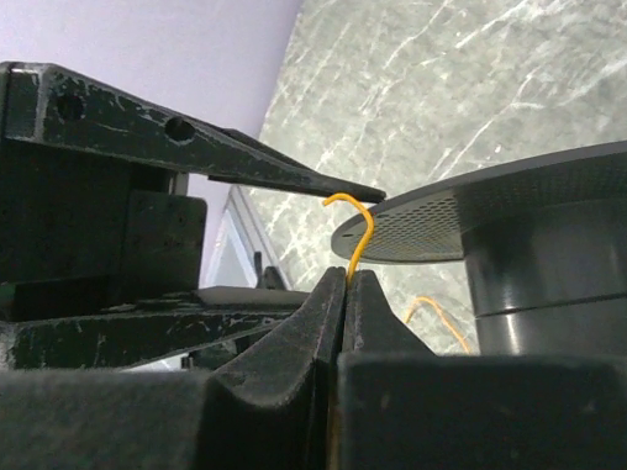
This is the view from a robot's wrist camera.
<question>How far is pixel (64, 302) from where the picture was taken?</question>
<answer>Maybe 18.1cm.</answer>
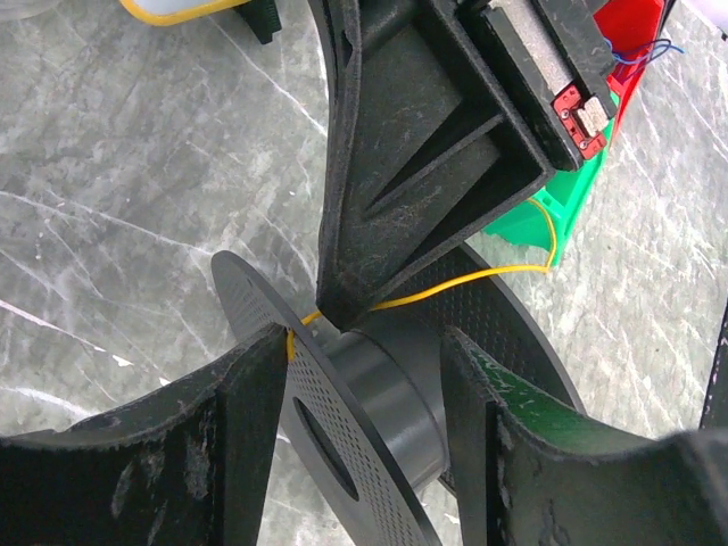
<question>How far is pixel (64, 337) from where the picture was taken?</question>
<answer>Maybe 28.5cm.</answer>
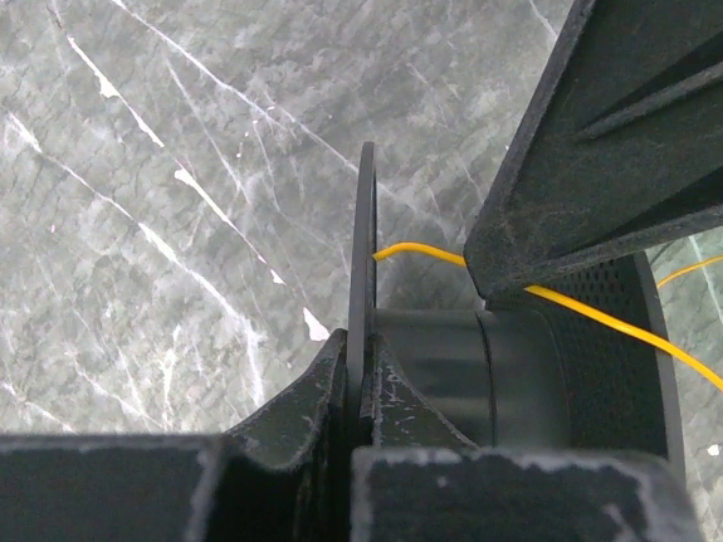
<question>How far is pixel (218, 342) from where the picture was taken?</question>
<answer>Maybe 32.3cm.</answer>
